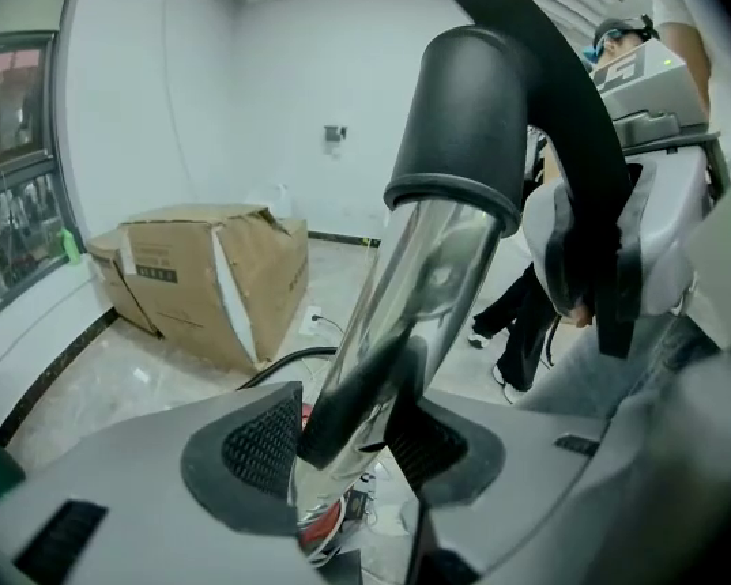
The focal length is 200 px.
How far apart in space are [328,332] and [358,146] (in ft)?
5.071

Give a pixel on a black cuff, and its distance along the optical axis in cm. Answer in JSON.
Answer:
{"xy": [468, 109], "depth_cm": 6.4}

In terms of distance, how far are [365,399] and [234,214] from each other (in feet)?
2.151

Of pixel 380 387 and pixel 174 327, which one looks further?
pixel 174 327

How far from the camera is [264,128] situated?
1373 mm

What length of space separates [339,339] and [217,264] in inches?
27.85

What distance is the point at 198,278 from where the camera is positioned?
18.44 inches

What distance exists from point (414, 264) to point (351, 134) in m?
1.924

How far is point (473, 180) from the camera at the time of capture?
0.065m

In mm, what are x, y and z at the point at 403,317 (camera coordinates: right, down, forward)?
(14, 9, 76)

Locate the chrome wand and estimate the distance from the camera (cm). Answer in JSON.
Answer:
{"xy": [411, 297], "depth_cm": 7.5}

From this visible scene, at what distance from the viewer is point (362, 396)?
0.082 meters

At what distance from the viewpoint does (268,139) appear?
1.444 metres

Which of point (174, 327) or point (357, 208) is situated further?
point (357, 208)

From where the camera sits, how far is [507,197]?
0.067 m

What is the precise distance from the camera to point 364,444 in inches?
3.58

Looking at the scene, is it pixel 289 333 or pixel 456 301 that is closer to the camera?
pixel 456 301

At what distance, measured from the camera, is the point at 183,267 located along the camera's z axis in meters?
0.458

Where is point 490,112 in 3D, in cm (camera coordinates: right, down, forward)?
(5.6, -7.5, 6.3)
